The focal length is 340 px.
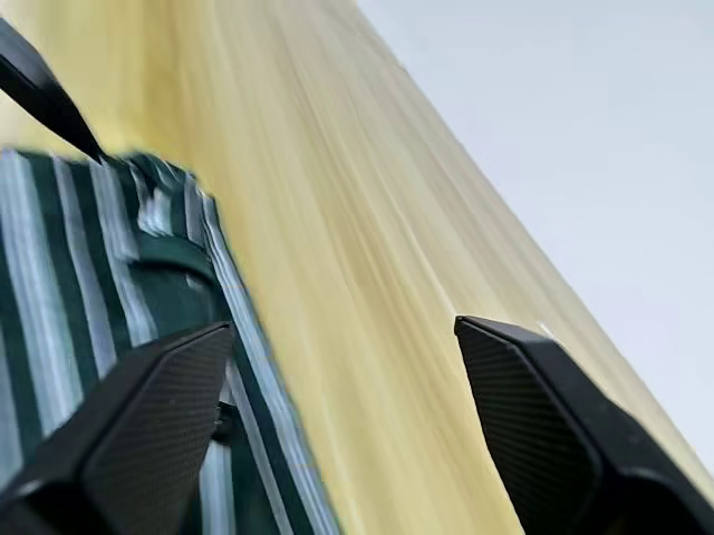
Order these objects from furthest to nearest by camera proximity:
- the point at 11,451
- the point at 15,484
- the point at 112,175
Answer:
the point at 112,175
the point at 11,451
the point at 15,484

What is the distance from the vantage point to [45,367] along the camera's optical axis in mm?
135

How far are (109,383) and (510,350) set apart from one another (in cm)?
7.7

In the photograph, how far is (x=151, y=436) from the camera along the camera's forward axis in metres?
0.06

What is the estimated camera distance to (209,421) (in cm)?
8.5

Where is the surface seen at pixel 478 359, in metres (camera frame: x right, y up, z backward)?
(0.032, -0.019, -0.088)

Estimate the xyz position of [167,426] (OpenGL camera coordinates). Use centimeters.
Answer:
(-3.7, -2.8, -6.7)

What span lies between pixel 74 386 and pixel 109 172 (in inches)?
4.73

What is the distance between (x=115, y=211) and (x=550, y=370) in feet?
0.69

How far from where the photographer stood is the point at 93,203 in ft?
0.58

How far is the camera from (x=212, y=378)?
8.7cm

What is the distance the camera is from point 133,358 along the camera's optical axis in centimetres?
6.9

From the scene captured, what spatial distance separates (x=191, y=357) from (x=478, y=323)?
71 millimetres

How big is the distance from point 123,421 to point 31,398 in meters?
0.12

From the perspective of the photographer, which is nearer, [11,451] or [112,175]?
[11,451]

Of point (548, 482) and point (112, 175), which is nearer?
point (548, 482)

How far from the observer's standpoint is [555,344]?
0.226 ft

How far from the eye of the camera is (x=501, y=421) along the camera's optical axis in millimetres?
76

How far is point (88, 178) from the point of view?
18.1cm

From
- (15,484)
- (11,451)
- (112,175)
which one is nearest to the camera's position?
(15,484)

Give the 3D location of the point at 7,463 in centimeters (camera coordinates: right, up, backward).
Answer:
(-12.1, -6.2, -11.5)
